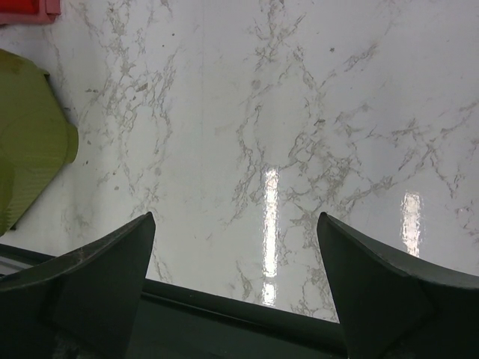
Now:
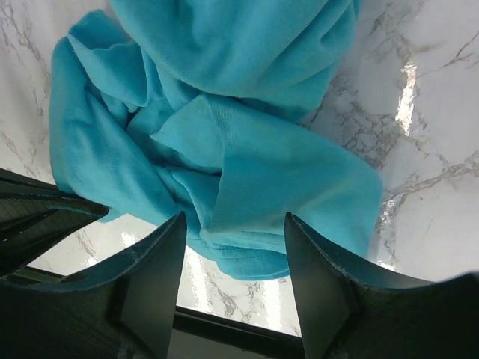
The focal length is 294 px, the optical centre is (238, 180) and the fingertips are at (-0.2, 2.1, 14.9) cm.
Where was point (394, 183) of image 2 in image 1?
[349, 194]
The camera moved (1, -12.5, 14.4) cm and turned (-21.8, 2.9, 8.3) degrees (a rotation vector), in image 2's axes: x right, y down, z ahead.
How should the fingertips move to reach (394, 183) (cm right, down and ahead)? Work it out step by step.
In image 1: (349, 194)
Lens distortion: small
Without the rotation = (349, 194) rotated by (21.8, -2.9, -8.3) degrees = (331, 63)
Parallax in y = 63 − 183 = -120 px
Pixels from centre = 63 − 180 = -117 px
Depth = (focal length × move down − pixels from centre × move ahead) ÷ parallax = (294 × (-12.5) − (-117) × 14.4) ÷ (-120) = (-3675 − (-1684.8)) ÷ (-120) = -1990.2 ÷ (-120) = 16.6 cm
Right of the camera = (x − centre x) × depth ÷ focal length = (394 − 238) × 16.6 ÷ 294 = 8.8 cm
Down from the camera = (y − centre y) × depth ÷ focal length = (183 − 180) × 16.6 ÷ 294 = 0.2 cm
From the fingertips = (right, down, depth) − fingertips = (8.8, 0.2, 16.6) − (-0.2, 2.1, 14.9) = (9.0, -1.9, 1.7) cm
If I closed now, would that point be between the fingertips? no
